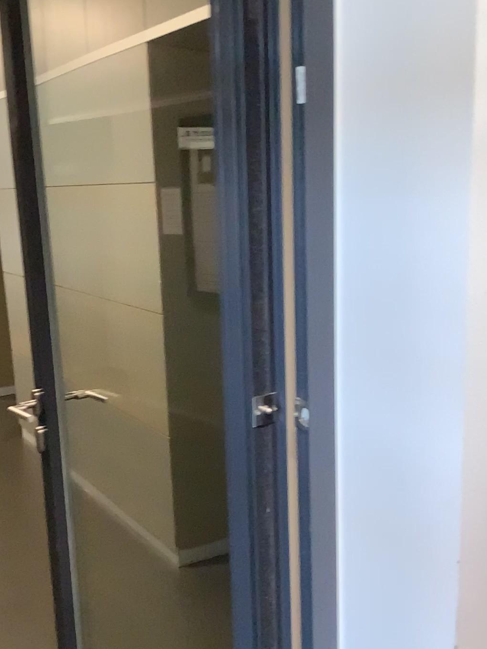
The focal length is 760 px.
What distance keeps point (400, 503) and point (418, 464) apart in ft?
0.25

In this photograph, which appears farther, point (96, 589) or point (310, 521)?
point (96, 589)

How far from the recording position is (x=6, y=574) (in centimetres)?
313

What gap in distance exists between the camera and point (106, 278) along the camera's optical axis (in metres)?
3.40

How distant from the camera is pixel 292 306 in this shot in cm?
118

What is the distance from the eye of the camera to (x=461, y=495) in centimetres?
102

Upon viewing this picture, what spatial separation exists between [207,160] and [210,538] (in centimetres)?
157

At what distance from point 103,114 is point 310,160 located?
2.22 meters

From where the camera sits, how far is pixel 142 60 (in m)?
2.96

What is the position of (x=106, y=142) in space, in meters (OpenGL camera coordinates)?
(-0.57, 0.76, -3.19)

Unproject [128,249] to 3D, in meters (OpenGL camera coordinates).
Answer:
(-0.49, 0.32, -3.23)

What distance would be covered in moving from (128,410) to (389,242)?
259 cm

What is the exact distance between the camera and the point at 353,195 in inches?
44.2

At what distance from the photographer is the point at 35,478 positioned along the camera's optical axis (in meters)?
4.17

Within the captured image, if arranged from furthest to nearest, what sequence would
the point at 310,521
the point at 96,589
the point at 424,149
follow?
1. the point at 96,589
2. the point at 310,521
3. the point at 424,149

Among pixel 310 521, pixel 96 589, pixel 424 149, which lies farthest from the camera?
pixel 96 589

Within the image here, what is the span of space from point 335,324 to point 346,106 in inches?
12.5

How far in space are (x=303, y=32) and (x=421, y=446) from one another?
2.02 ft

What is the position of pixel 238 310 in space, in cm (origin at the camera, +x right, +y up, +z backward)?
(-1, 2, -124)

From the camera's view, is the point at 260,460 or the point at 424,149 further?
the point at 260,460

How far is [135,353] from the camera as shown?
333 centimetres

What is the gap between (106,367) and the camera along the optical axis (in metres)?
3.56

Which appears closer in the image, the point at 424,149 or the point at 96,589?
the point at 424,149
